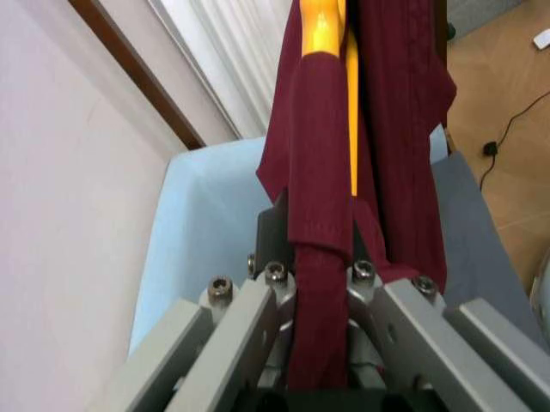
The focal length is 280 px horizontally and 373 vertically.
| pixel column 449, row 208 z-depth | 69 cm |
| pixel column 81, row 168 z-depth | 59 cm |
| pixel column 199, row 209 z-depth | 72 cm |
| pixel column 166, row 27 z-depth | 104 cm |
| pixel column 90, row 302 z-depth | 53 cm |
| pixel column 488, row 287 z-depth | 61 cm |
